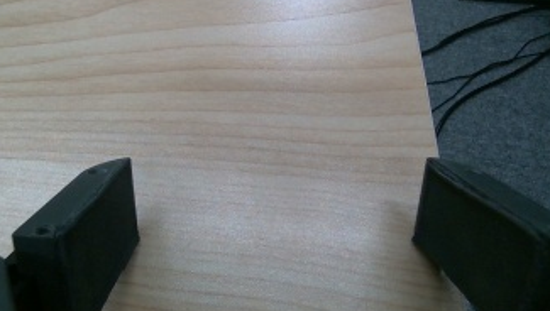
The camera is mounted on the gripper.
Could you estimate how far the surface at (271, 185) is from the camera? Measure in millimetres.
111 mm
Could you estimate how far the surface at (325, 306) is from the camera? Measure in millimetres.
95 mm
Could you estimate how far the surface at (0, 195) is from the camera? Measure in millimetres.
103 mm
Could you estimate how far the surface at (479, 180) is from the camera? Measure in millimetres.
79 mm
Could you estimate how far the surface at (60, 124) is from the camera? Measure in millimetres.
116 mm
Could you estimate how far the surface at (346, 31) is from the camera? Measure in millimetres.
144 mm
